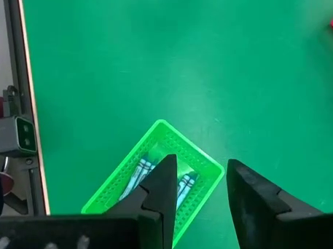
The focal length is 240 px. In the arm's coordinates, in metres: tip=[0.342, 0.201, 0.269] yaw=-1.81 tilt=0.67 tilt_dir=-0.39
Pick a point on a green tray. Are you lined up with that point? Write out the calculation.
Green tray: at (167, 148)
Spot straight below the gripper: (166, 191)
Error right in the picture: about 0.000 m
Error up in the picture: about 0.063 m
Picture right, in the arm's axes = (cos(yaw), sin(yaw)) = (cos(-1.81), sin(-1.81)) = (-0.237, -0.972)
Picture up, in the arm's axes = (-sin(yaw), cos(yaw)) = (0.972, -0.237)
Move = error right * picture right + error up * picture up = 0.000 * (-0.237, -0.972) + 0.063 * (0.972, -0.237) = (0.061, -0.015) m
Target = tip + move = (0.342, 0.201) + (0.061, -0.015) = (0.403, 0.186) m
Distance to move = sqrt(0.061^2 + (-0.015)^2) = 0.063 m
Lined up (within 0.02 m)? 0.063 >= 0.02, so no
